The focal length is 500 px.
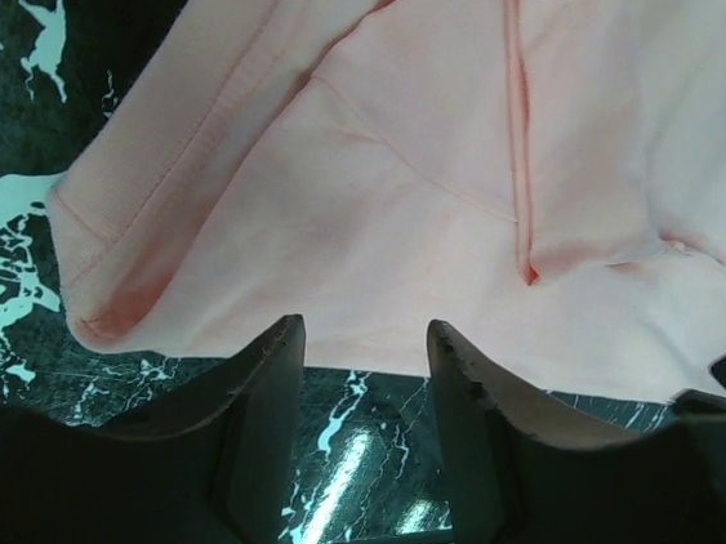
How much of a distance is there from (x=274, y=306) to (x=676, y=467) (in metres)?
0.160

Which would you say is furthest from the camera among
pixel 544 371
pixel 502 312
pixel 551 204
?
pixel 544 371

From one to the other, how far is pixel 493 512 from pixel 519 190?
0.556ft

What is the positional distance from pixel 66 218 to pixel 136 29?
0.055 m

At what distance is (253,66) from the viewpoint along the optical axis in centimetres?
14.7

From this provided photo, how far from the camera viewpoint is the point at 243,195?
0.162 m

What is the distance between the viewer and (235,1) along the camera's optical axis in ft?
0.448

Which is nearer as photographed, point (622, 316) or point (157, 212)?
point (157, 212)

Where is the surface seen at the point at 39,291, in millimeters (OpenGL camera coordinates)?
(-94, -6, -146)

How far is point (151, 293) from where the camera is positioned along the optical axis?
0.521ft

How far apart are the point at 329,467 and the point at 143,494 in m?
0.206

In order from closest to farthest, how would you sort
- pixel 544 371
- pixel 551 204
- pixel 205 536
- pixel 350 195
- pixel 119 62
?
1. pixel 205 536
2. pixel 119 62
3. pixel 350 195
4. pixel 551 204
5. pixel 544 371

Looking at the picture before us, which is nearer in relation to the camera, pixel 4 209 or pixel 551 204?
pixel 4 209

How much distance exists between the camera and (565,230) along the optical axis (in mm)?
239

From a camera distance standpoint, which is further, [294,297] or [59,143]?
[294,297]

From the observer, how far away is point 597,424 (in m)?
0.074

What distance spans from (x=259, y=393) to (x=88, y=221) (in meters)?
0.086

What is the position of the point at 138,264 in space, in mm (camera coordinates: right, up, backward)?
(-69, 2, -155)

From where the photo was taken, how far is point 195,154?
15.0 cm

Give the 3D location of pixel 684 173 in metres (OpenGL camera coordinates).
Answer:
(0.183, 0.056, -0.281)

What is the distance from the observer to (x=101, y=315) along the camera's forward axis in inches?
5.82

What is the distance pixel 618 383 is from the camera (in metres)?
0.359

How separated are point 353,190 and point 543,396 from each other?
4.42 inches
